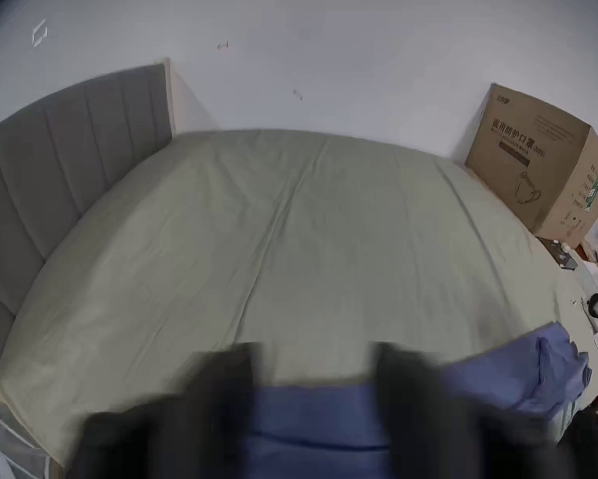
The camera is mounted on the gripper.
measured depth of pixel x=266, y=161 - 706 mm
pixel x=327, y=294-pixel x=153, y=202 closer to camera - pixel x=327, y=294
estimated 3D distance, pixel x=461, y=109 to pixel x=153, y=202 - 1273 mm
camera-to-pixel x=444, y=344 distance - 263 mm
